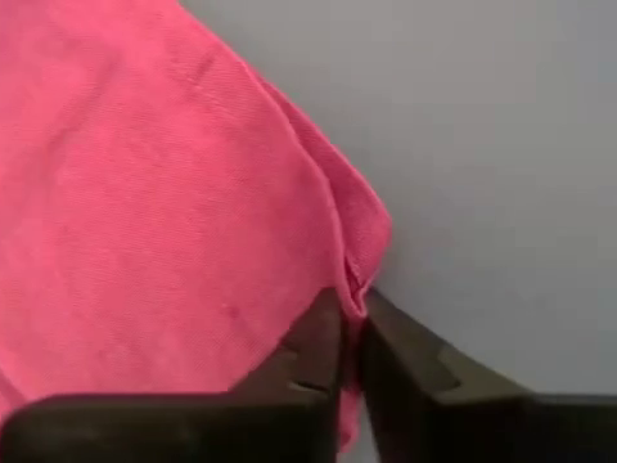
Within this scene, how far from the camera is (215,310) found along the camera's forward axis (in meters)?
0.112

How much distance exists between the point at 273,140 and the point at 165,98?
3.3 centimetres

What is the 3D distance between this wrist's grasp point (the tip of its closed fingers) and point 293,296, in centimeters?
1.6

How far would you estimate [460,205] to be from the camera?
11.0cm

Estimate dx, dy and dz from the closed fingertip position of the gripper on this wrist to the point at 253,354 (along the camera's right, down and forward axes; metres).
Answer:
(-0.026, 0.013, 0.001)

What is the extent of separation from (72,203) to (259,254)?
0.181 ft

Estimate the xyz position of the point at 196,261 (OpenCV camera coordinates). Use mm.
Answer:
(-30, 8, 114)

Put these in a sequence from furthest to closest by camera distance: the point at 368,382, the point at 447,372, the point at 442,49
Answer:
the point at 442,49
the point at 368,382
the point at 447,372

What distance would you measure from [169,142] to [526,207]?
0.097m

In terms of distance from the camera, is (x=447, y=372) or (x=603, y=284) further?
(x=603, y=284)

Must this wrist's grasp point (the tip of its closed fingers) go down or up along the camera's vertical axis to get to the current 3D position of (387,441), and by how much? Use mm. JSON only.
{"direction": "down", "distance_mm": 20}

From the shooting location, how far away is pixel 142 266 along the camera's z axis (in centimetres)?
11.5

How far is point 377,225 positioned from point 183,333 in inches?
2.33

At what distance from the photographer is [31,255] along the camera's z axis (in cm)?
11.8

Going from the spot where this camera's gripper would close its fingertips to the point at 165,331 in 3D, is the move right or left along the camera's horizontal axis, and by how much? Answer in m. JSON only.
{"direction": "left", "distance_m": 0.050}

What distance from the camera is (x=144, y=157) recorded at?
116 mm

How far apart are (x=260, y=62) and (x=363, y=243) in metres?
0.057

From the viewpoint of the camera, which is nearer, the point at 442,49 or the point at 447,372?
the point at 447,372

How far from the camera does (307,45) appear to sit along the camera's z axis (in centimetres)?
11.5

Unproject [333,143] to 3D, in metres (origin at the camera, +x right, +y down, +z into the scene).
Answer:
(0.007, -0.024, 0.113)

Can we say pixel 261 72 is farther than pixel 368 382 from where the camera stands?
Yes

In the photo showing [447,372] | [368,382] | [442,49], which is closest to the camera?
[447,372]

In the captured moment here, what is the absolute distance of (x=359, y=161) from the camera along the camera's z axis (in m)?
0.112

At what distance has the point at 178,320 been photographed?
113mm

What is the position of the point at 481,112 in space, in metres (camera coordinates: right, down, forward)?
(0.046, -0.032, 0.111)

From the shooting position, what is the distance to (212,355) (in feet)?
0.364

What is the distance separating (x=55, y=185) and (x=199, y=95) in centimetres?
4.8
